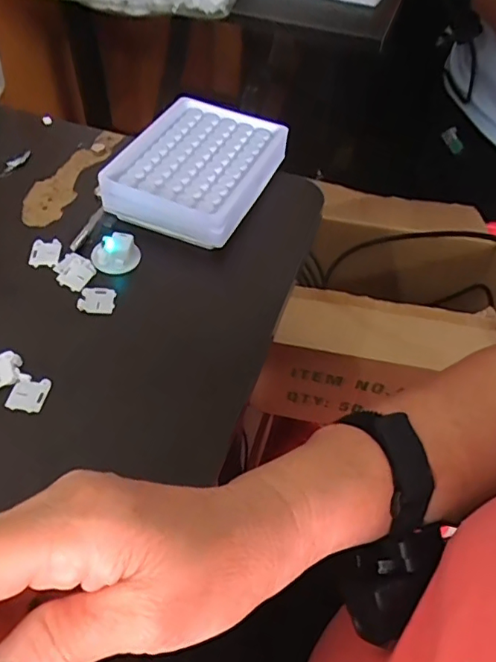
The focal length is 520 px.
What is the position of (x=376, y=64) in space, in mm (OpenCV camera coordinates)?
(152, -316, 622)

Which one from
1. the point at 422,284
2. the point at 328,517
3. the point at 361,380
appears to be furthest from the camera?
the point at 422,284

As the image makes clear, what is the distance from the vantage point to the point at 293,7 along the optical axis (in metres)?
0.64

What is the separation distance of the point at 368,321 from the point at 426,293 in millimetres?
204

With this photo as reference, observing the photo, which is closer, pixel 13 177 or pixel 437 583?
pixel 437 583

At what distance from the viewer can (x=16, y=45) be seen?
0.72 metres

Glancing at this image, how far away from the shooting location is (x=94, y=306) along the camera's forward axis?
1.127 feet

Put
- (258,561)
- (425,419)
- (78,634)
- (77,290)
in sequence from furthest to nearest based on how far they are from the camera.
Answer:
(77,290) → (425,419) → (258,561) → (78,634)

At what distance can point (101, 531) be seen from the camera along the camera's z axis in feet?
0.56

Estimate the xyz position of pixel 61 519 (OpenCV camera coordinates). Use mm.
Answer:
(-60, 61, 170)

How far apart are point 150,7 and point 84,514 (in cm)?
61.4

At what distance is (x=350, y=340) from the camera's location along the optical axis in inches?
20.90

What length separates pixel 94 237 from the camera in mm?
385

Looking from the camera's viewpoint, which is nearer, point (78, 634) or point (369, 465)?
point (78, 634)

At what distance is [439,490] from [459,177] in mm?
657

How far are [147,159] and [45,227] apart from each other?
0.300 feet

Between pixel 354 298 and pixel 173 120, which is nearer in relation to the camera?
pixel 173 120

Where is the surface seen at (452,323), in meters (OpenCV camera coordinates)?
(0.222, -0.008, 0.570)

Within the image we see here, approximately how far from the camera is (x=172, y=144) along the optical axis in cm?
40.8

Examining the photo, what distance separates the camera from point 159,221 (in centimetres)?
37.2

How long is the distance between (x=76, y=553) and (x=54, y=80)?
2.726ft

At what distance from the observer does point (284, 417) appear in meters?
0.65

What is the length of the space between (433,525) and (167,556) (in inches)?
6.38
